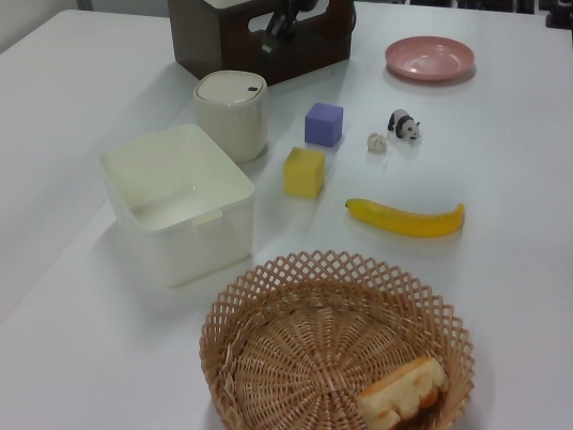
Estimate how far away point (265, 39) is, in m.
1.089
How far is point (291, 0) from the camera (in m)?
1.035
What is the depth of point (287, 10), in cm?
104.8
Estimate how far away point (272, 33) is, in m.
1.057
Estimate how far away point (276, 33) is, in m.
1.053
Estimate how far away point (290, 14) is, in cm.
105.2
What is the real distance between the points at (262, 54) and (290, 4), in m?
0.123
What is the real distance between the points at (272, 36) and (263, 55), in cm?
7.6
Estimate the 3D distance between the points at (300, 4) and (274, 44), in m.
0.084
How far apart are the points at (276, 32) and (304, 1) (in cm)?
6.5
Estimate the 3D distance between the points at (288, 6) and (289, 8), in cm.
0.2
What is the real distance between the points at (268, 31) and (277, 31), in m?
0.014
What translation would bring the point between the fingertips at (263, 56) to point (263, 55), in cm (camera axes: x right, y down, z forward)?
-0.1, 0.1, -1.7
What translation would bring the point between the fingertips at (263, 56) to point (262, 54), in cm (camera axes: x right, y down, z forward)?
-0.3, -0.1, -1.7
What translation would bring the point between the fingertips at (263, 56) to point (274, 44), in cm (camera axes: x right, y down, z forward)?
1.5, -0.8, -6.7
